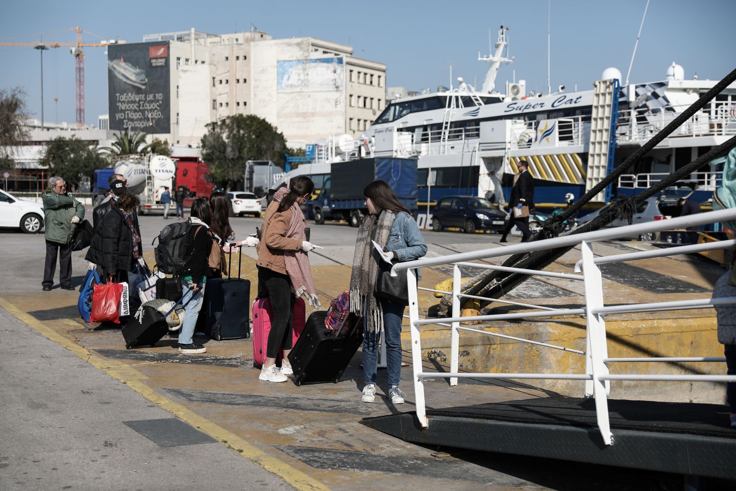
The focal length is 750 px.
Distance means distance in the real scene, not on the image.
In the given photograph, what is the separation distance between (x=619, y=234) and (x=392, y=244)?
8.35 ft

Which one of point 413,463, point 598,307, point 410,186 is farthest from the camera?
point 410,186

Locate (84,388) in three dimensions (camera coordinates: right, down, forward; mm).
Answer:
(-2253, 1138, 5984)

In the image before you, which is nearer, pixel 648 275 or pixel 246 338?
pixel 246 338

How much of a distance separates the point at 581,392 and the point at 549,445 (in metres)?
5.09

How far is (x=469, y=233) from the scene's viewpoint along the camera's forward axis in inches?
1070

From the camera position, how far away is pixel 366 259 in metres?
5.91

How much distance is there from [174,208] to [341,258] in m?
30.1

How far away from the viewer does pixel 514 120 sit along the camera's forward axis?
30.7 metres

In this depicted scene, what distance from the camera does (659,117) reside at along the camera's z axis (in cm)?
2591

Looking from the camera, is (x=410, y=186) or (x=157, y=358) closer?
(x=157, y=358)

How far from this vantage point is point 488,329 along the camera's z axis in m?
8.26

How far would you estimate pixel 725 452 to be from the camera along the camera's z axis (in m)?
3.45

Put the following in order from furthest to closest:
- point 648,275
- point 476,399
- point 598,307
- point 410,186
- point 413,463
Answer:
point 410,186, point 648,275, point 476,399, point 413,463, point 598,307

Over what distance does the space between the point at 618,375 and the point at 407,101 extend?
115ft

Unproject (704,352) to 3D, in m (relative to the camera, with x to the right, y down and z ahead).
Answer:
(4.08, 1.29, 9.10)

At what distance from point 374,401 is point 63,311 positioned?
18.7 ft

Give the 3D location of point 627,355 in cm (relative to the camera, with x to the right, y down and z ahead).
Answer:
(307, 129, 889)

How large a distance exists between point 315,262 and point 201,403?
287 inches

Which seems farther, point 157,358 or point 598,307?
point 157,358

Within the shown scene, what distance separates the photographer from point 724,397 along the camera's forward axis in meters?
9.48

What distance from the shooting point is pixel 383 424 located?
5234 millimetres

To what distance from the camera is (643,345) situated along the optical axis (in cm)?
894
